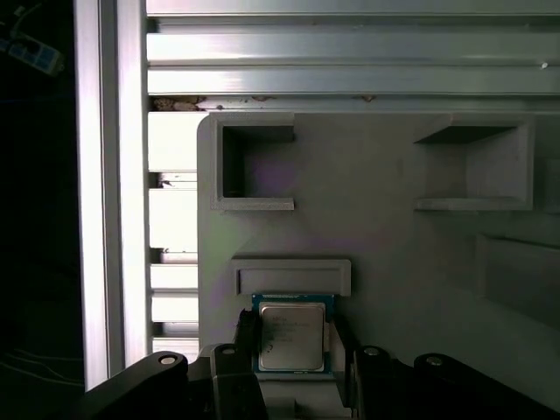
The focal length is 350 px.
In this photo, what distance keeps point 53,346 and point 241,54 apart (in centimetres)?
118.5

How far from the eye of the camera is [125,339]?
0.611 feet

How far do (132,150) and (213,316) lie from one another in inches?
3.79

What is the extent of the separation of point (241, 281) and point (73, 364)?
45.09 inches

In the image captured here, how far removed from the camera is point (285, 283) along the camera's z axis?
0.545ft

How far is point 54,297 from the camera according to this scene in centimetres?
102.7

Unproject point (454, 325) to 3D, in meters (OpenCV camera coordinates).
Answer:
(0.090, 0.056, 0.176)

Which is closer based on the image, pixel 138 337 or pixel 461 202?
pixel 461 202

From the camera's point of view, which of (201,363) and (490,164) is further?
(490,164)

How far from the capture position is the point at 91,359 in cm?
18.3

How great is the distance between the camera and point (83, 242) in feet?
0.597

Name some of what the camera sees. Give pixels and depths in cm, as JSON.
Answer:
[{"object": "low raised ridge", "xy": [290, 276], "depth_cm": 16.6}, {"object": "cpu", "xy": [290, 344], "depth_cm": 15.6}, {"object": "grey moulded holder", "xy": [376, 246], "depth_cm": 17.4}]

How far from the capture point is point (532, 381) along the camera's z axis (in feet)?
0.580

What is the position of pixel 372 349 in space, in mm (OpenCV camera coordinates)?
(31, 44, 114)

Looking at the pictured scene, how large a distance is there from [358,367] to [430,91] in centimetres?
14.4

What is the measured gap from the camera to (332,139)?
0.564ft

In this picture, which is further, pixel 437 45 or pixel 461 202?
pixel 437 45

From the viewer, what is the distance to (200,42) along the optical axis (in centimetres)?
17.8
